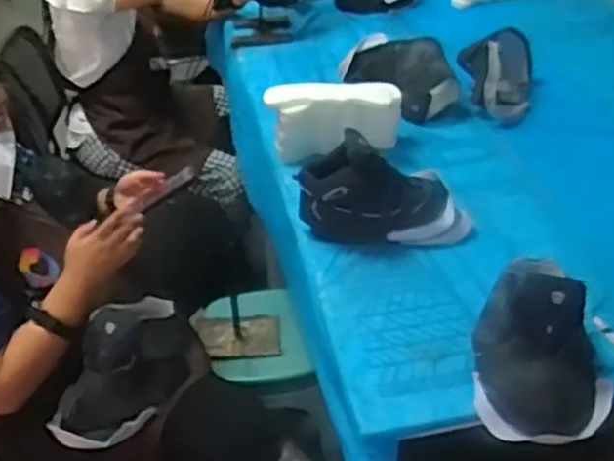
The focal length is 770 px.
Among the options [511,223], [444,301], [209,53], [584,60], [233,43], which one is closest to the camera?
[444,301]

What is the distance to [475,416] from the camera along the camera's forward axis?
110.8 cm

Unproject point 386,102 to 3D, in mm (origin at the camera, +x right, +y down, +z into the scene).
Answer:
(166, -269, 1623)

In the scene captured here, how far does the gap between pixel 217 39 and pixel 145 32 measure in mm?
401

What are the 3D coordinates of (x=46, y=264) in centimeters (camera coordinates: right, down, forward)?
(-45.9, 5.9, 135.9)

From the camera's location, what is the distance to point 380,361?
3.945 feet

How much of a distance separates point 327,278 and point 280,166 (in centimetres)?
39.1

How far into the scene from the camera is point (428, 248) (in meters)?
1.378

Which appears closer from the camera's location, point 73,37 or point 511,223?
point 511,223

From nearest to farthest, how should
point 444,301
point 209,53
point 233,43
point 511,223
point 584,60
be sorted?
point 444,301
point 511,223
point 584,60
point 233,43
point 209,53

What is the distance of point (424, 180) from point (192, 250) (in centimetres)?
69.7

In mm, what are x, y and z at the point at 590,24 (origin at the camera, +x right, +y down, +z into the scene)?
(787, -571, 2154)

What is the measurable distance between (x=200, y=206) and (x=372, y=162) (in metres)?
0.659

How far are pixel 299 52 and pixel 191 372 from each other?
98.7cm

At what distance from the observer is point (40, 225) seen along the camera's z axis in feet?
4.664

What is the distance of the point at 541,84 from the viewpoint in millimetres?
1838

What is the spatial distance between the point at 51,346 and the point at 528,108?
113.8 centimetres

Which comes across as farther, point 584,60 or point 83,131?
point 83,131

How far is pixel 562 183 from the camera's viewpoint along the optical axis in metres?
1.516

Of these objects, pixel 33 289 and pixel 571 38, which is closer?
pixel 33 289

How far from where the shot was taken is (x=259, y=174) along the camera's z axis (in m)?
1.813

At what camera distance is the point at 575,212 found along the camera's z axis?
143.3 centimetres

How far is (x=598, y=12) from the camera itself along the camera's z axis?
2253mm
